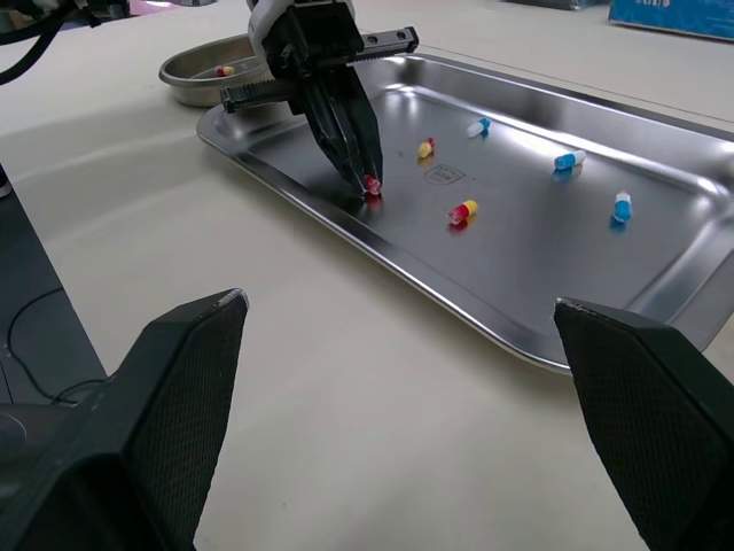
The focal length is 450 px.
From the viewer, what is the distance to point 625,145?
0.277 meters

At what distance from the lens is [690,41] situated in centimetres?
46.1

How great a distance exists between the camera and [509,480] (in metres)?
0.136

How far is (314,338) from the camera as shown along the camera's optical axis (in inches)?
7.34

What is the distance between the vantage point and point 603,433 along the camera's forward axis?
83 millimetres

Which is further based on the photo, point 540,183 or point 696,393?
point 540,183

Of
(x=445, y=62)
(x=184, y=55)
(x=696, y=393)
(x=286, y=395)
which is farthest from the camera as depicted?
(x=184, y=55)

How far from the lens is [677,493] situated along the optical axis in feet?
0.211

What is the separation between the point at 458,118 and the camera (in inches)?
13.30

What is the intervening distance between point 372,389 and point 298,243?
0.098 metres

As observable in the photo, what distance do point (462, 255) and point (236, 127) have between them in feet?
0.655

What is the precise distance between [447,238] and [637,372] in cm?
16.2

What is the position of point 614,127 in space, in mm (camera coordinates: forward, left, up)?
(281, -156, 95)

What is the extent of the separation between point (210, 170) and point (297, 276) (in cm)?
13.3

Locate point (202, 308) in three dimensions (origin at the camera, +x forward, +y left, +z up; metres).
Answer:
(0.085, 0.032, -0.006)

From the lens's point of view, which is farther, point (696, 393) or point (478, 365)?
point (478, 365)

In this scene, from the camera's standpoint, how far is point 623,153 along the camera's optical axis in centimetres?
27.9

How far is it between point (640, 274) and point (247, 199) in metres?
0.215

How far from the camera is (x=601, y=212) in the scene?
240 mm

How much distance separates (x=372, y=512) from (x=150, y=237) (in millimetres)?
192

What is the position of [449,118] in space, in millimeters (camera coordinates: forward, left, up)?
(339, -62, 121)

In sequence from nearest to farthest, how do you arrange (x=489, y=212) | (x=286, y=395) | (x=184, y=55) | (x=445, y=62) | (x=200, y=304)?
(x=200, y=304)
(x=286, y=395)
(x=489, y=212)
(x=445, y=62)
(x=184, y=55)

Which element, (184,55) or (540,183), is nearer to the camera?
(540,183)
